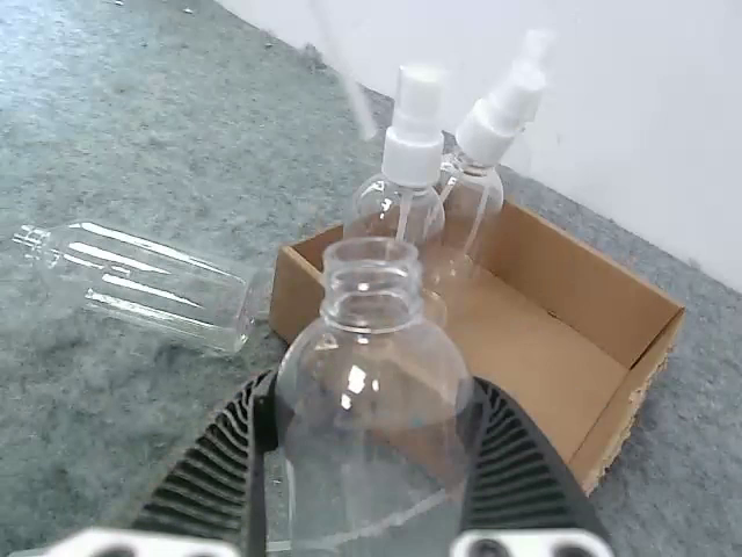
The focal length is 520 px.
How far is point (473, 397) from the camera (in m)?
0.114
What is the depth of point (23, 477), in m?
0.200
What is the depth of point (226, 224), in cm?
34.7
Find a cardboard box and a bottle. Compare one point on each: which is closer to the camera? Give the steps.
Cardboard box: at (558, 325), depth ≈ 34.5 cm
Bottle: at (375, 385), depth ≈ 10.5 cm
Comparison: 10.5 < 34.5
Answer: bottle
